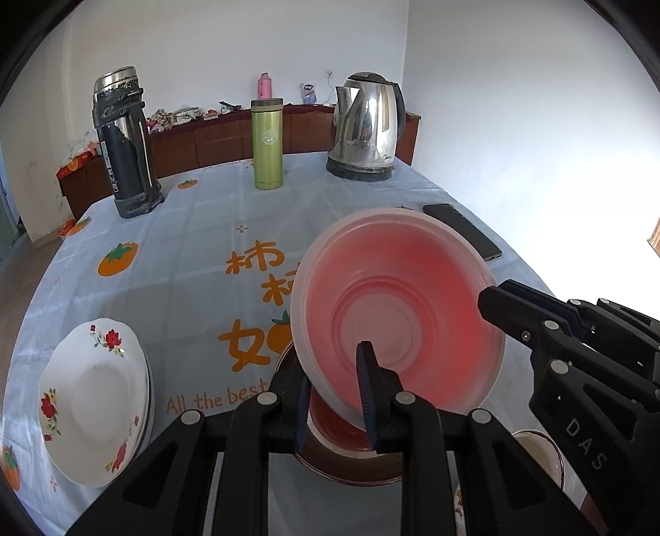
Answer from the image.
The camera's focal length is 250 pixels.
**Depth reading at the surface at 492,433?**
Approx. 2.2 inches.

**Let me know whether the surface at 475,261 is farther from the camera than 9 inches.**
No.

**Is it the case that the surface at 180,240 lies farther from the camera than the surface at 234,100?**
No.

**Quick one: depth of the surface at 416,313?**
Approx. 6.3 inches.

**How do the surface at 188,278 and the surface at 339,76 compare, which is closer to the camera?**
The surface at 188,278.

